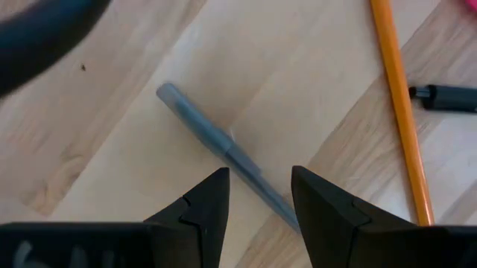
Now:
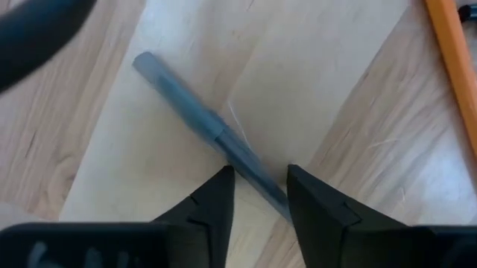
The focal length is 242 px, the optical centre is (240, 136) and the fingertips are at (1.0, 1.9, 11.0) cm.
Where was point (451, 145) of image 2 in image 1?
[397, 187]
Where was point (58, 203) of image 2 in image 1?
[56, 198]
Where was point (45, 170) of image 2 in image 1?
[51, 166]
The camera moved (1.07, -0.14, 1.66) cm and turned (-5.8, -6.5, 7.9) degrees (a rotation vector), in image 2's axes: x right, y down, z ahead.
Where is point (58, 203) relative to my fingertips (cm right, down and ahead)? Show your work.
In image 1: (56, 198)
Lens distortion: small
Without the rotation = (56, 198) rotated by (5.8, 6.5, -7.9) degrees = (107, 190)
Parallax in x = 107 - 58 = 49 px
Pixels from centre = 107 - 240 = -133 px
Depth = (focal length * move right - pixels from centre * move ahead) / parallax = (242 * 1.07 - (-133) * 1.66) / 49 = (258.94 - (-220.78)) / 49 = 479.72 / 49 = 9.8 cm
Right of the camera = (x - centre x) * depth / focal length = (58 - 240) * 9.8 / 242 = -7.4 cm
Down from the camera = (y - centre y) * depth / focal length = (203 - 136) * 9.8 / 242 = 2.7 cm
Offset = (right, down, depth) - fingertips = (-7.4, 2.7, 9.8) - (1.0, 1.9, 11.0) = (-8.4, 0.8, -1.2) cm
Between the fingers? no
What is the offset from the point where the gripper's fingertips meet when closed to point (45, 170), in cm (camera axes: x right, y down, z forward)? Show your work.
In image 1: (51, 166)
Lens distortion: small
Without the rotation = (51, 166) rotated by (5.8, 6.5, -7.9) degrees = (97, 162)
Parallax in x = 97 - 45 = 52 px
Pixels from centre = 97 - 240 = -143 px
Depth = (focal length * move right - pixels from centre * move ahead) / parallax = (242 * 1.07 - (-143) * 1.66) / 52 = (258.94 - (-237.38)) / 52 = 496.32 / 52 = 9.5 cm
Right of the camera = (x - centre x) * depth / focal length = (45 - 240) * 9.5 / 242 = -7.7 cm
Down from the camera = (y - centre y) * depth / focal length = (170 - 136) * 9.5 / 242 = 1.3 cm
Offset = (right, down, depth) - fingertips = (-7.7, 1.3, 9.5) - (1.0, 1.9, 11.0) = (-8.7, -0.6, -1.5) cm
Between the fingers? no
